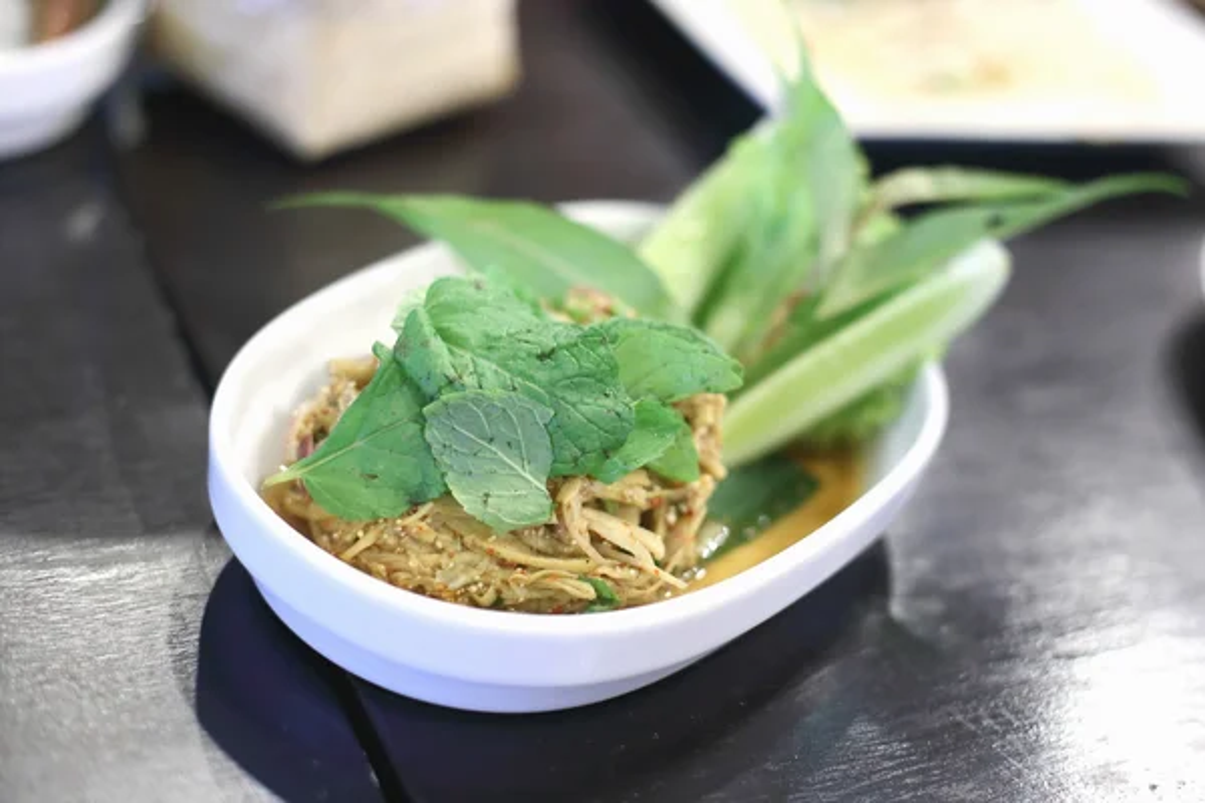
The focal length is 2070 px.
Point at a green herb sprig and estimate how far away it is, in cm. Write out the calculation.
Location: (509, 406)
Endpoints: (268, 482), (738, 366)
Span in pixels = √((738 − 268)² + (482 − 366)²) = 484 px
Physical span ≈ 10.3 cm
Depth = focal length × physical span / span in pixels = 2070 × 10.3 / 484 = 44.1 cm
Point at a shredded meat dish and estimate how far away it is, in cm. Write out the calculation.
Location: (527, 557)
Endpoints: (270, 500), (695, 532)
Span in pixels = √((695 − 270)² + (532 − 500)²) = 426 px
Physical span ≈ 9.3 cm
Depth = focal length × physical span / span in pixels = 2070 × 9.3 / 426 = 45.2 cm
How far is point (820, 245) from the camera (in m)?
0.56
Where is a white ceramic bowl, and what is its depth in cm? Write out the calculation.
Location: (493, 637)
Endpoints: (209, 480), (818, 583)
Span in pixels = √((818 − 209)² + (583 − 480)²) = 618 px
Physical span ≈ 13.3 cm
Depth = focal length × physical span / span in pixels = 2070 × 13.3 / 618 = 44.5 cm
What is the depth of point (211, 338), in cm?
57.1
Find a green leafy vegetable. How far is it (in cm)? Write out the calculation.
Location: (519, 245)
Endpoints: (286, 201), (667, 294)
Span in pixels = √((667 − 286)² + (294 − 201)²) = 392 px
Physical span ≈ 10.1 cm
Depth = focal length × physical span / span in pixels = 2070 × 10.1 / 392 = 53.3 cm
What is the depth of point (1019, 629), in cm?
52.4
